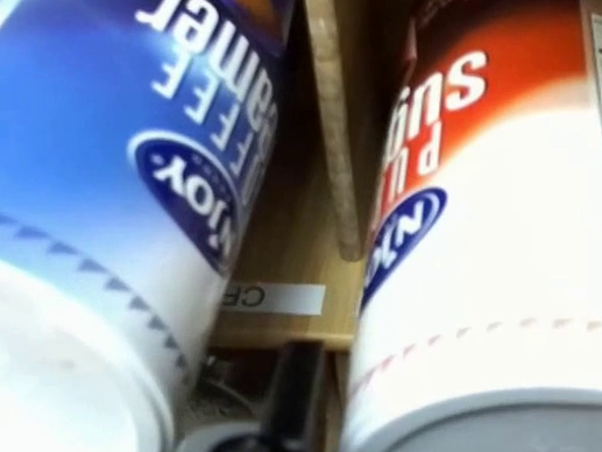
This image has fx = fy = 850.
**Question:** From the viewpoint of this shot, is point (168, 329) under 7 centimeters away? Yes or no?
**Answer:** no

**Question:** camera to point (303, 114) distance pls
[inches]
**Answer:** Somewhere near 11.6 inches.

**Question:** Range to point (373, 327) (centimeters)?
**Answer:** It's 15.4 centimeters away.

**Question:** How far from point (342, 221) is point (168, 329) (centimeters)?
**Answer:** About 11.2 centimeters, straight-line.

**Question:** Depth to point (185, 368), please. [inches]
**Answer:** 6.1 inches, roughly.

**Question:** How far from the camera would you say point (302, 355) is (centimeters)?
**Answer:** Its depth is about 14.6 centimeters.

